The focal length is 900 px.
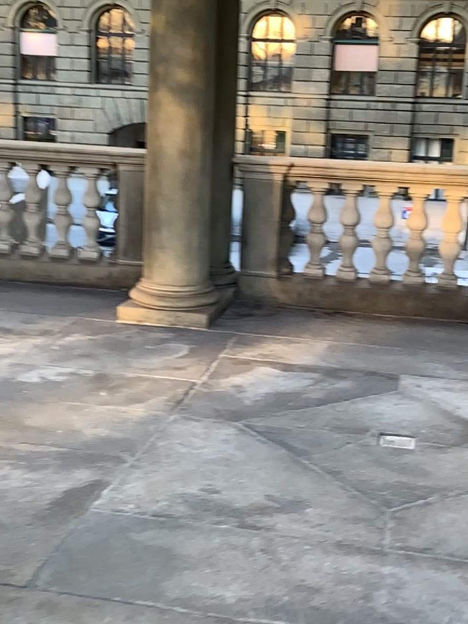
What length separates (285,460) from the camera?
11.6 ft

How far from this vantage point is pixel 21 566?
105 inches

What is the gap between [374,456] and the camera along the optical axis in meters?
3.62

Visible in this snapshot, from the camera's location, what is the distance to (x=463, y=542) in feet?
9.61

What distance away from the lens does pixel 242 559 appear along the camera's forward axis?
278 centimetres

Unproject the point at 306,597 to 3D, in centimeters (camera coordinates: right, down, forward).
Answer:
(21, 81, 258)

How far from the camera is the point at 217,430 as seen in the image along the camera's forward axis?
384 cm

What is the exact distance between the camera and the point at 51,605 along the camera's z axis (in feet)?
8.16

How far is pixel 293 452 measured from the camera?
3.64m

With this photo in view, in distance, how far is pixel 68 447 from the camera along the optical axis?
358cm
